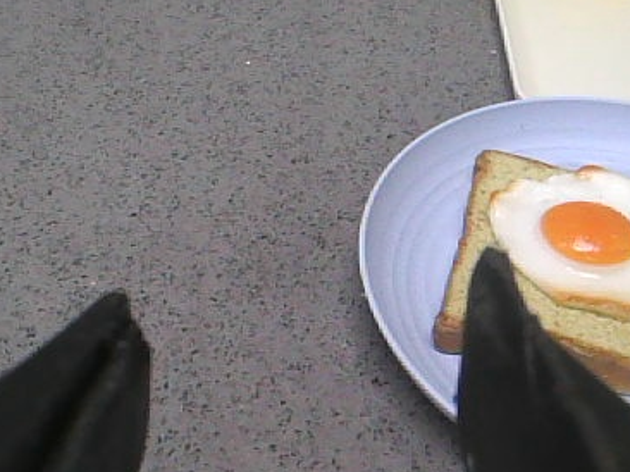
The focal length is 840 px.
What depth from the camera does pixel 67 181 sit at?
1.434 ft

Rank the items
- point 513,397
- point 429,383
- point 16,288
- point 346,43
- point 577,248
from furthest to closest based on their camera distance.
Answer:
point 346,43 → point 16,288 → point 577,248 → point 429,383 → point 513,397

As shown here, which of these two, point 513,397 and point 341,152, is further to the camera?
point 341,152

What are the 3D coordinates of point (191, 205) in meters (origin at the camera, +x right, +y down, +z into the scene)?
(-0.062, -0.015, 0.422)

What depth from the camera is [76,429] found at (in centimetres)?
9.2

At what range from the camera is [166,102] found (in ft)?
1.587

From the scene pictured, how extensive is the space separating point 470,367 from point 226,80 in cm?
40.2

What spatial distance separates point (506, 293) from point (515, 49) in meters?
0.436

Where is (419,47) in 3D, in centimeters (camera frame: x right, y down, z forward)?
(6.6, -11.8, 52.3)

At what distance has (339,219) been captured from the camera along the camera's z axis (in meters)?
0.415

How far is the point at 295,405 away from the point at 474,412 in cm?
22.9

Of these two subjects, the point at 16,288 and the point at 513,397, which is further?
the point at 16,288

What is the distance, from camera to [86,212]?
0.420 metres

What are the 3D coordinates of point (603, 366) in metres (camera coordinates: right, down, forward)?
(0.111, 0.050, 0.331)

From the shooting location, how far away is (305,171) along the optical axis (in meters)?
0.440

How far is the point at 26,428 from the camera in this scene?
8.2cm

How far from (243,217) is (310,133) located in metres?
0.074

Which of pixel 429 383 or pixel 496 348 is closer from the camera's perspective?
pixel 496 348

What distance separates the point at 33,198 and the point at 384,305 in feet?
0.636

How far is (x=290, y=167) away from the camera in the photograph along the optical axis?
0.443 m

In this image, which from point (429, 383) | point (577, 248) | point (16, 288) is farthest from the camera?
point (16, 288)

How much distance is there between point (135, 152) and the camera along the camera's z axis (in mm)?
453

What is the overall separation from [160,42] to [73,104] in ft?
0.254
